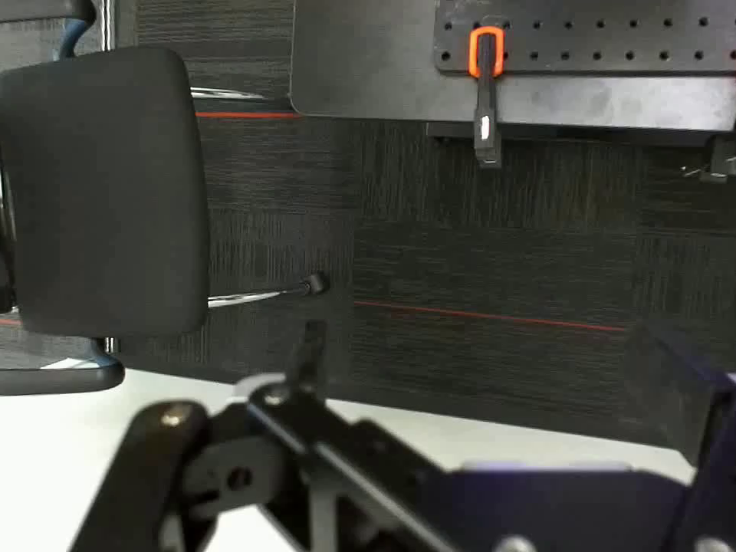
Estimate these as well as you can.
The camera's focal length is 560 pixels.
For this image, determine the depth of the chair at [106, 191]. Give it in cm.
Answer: approx. 87.6 cm
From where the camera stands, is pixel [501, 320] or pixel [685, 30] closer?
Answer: pixel [685, 30]
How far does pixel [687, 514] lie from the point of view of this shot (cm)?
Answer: approx. 7.5 cm
